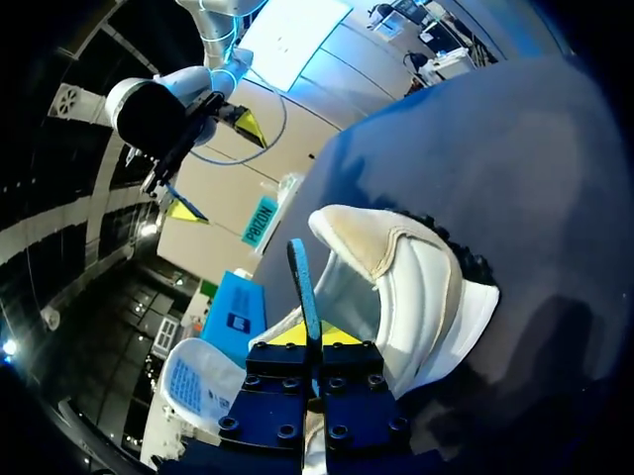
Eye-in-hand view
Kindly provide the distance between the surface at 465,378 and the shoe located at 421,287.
8.2 cm
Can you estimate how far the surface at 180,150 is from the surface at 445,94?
39.2 cm
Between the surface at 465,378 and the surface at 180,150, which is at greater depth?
the surface at 180,150
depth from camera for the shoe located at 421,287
9.2 cm
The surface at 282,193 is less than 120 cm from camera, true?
no
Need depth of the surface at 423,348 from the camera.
8.6 cm
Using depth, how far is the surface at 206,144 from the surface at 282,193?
105.9 cm
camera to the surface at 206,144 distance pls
180.2 cm
